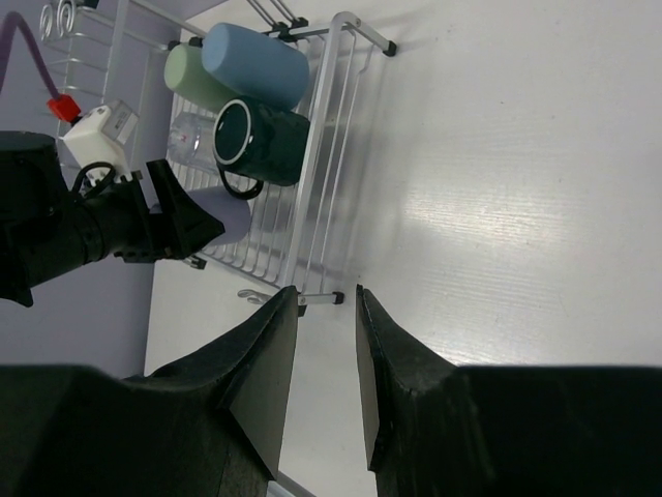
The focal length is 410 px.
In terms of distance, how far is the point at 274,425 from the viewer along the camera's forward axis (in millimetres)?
104

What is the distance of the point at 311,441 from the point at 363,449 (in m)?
0.08

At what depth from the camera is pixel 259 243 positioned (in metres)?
0.60

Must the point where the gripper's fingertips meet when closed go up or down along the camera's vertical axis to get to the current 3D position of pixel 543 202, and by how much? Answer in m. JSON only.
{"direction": "up", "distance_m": 0.057}

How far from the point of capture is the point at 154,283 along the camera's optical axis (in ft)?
2.61

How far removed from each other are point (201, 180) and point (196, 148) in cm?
23.0

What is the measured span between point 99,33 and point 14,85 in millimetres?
256

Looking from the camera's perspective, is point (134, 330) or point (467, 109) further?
point (134, 330)

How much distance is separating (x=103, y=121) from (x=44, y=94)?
1.416ft

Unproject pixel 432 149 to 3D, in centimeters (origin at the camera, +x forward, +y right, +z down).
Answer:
(42.4, 9.8, -10.1)

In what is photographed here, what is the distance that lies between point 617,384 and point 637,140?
1.181 ft

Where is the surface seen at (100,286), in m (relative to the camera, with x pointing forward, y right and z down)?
(0.760, -0.450, 0.075)

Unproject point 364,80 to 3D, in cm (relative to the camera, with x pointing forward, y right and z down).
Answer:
(48.7, 3.1, -20.0)

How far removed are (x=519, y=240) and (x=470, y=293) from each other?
67 mm

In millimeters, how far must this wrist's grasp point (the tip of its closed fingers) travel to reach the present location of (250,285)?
472

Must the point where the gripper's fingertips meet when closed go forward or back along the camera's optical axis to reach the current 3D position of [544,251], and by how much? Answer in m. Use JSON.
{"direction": "forward", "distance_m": 0.200}

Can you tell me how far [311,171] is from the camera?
420 millimetres

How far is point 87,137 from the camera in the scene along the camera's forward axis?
1.181ft

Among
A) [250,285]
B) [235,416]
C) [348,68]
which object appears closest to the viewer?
[235,416]

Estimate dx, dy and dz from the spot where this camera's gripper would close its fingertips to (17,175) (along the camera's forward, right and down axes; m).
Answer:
(0.136, -0.223, -0.069)

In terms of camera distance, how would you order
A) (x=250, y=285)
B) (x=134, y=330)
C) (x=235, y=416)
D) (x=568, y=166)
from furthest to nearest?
(x=134, y=330)
(x=250, y=285)
(x=568, y=166)
(x=235, y=416)

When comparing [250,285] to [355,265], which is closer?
[355,265]

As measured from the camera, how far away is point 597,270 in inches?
12.71

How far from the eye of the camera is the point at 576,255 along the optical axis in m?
0.33

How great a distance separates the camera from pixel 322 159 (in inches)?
20.55

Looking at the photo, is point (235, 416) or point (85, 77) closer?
point (235, 416)

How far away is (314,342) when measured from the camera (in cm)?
51.4
